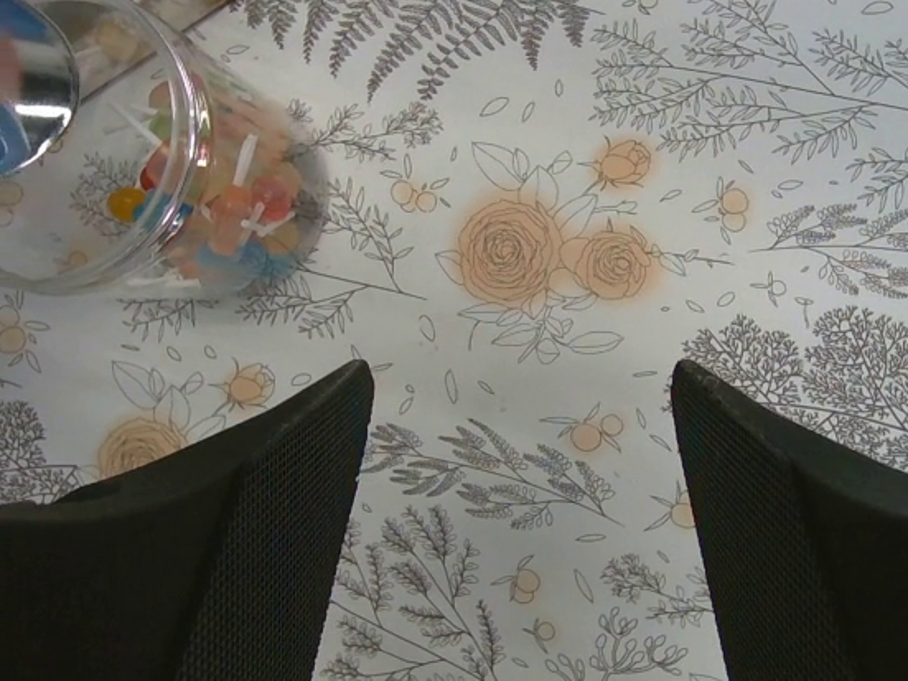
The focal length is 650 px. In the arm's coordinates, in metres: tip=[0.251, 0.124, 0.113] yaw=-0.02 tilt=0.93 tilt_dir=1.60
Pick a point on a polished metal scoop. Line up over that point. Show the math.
Polished metal scoop: pixel (37, 61)
Going straight down, the gripper lands at: (544, 358)
Error right in the picture: about -0.123 m
Error up in the picture: about 0.078 m
Picture right, in the arm's axes = (cos(yaw), sin(yaw)) = (cos(-0.02), sin(-0.02)) = (1.000, -0.020)
Picture up, in the arm's axes = (-sin(yaw), cos(yaw)) = (0.020, 1.000)
Move = error right * picture right + error up * picture up = -0.123 * (1.000, -0.020) + 0.078 * (0.020, 1.000) = (-0.121, 0.080) m
New position = tip + move = (0.251, 0.124) + (-0.121, 0.080) = (0.130, 0.204) m
Distance to move = sqrt((-0.121)^2 + 0.080^2) = 0.145 m
Lined up before the move (within 0.02 m)? 0.145 >= 0.02, so no
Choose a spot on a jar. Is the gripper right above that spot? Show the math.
Jar: pixel (180, 190)
Going straight down, the gripper lands at: (544, 358)
Error right in the picture: about -0.088 m
Error up in the picture: about 0.046 m
Picture right, in the arm's axes = (cos(yaw), sin(yaw)) = (cos(-0.02), sin(-0.02)) = (1.000, -0.020)
Picture up, in the arm's axes = (-sin(yaw), cos(yaw)) = (0.020, 1.000)
Move = error right * picture right + error up * picture up = -0.088 * (1.000, -0.020) + 0.046 * (0.020, 1.000) = (-0.087, 0.048) m
New position = tip + move = (0.251, 0.124) + (-0.087, 0.048) = (0.164, 0.172) m
Distance to move = sqrt((-0.087)^2 + 0.048^2) = 0.099 m
Lined up (within 0.02 m)? 0.099 >= 0.02, so no
